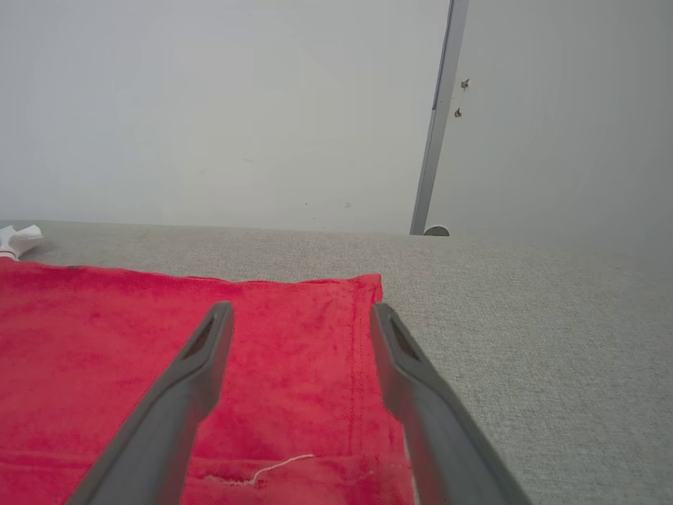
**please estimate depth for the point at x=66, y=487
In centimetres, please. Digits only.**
12.7

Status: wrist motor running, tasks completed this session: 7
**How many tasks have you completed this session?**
I have completed 7 tasks this session.

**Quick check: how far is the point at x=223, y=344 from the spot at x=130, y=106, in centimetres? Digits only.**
52.1

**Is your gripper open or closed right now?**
Open

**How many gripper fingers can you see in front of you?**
Two

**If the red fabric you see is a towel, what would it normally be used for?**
Drying or wiping things

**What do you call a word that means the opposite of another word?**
An antonym

